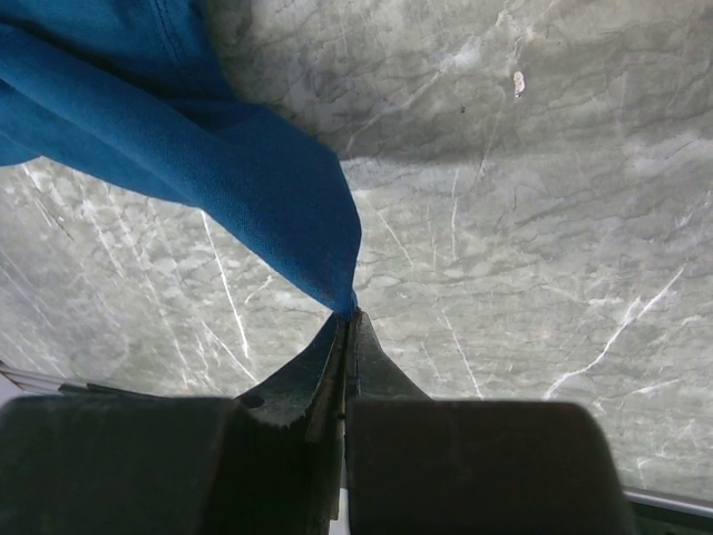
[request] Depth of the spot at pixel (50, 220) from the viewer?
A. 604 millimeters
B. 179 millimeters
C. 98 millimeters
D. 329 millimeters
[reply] D
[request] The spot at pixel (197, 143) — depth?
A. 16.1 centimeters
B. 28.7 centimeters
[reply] A
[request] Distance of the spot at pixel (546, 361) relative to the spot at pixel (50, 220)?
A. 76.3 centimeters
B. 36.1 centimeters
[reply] B
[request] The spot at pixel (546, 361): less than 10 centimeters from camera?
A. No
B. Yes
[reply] A
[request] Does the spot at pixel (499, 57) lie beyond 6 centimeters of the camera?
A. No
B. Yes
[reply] B
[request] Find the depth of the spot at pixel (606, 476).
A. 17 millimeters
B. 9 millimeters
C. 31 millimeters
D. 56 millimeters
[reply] C
